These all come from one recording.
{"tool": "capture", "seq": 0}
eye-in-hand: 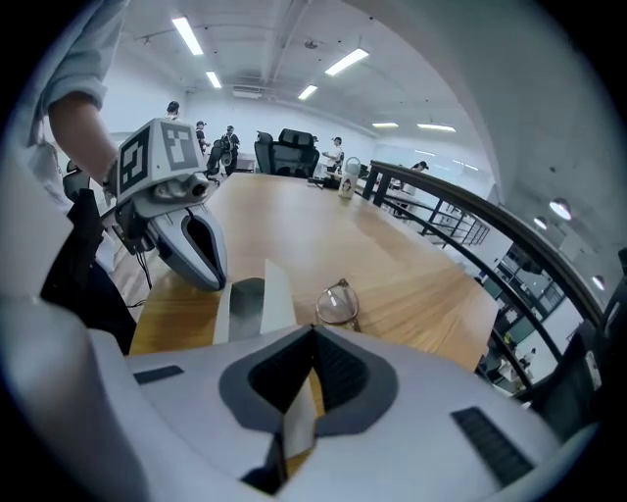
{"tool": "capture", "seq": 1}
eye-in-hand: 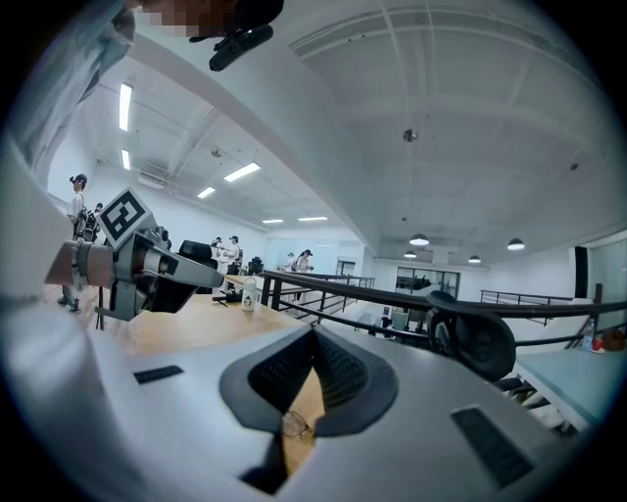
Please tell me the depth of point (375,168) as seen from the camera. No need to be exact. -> 114 inches
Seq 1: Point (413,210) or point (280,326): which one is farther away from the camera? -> point (413,210)
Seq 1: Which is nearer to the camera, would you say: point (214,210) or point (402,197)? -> point (402,197)
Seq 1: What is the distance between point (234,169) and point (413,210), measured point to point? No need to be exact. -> 217 inches
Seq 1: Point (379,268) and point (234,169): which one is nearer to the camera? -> point (234,169)
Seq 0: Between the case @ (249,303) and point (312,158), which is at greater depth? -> point (312,158)
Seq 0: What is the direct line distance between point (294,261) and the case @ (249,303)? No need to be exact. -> 4 inches
